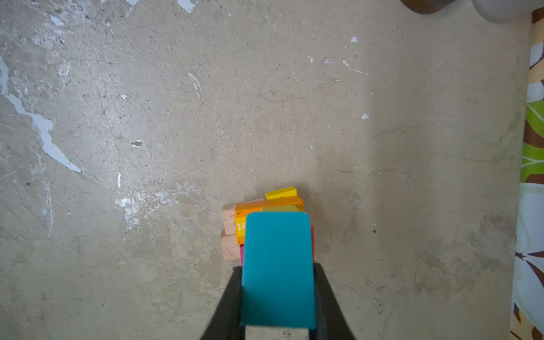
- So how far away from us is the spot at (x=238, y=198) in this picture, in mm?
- 195 millimeters
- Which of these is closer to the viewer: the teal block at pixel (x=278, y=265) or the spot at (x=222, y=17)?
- the teal block at pixel (x=278, y=265)
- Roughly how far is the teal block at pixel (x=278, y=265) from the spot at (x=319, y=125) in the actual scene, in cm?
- 15.0 centimeters
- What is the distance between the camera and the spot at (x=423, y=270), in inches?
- 10.1 inches
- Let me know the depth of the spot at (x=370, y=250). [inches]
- 9.3 inches
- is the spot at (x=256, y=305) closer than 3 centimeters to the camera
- no
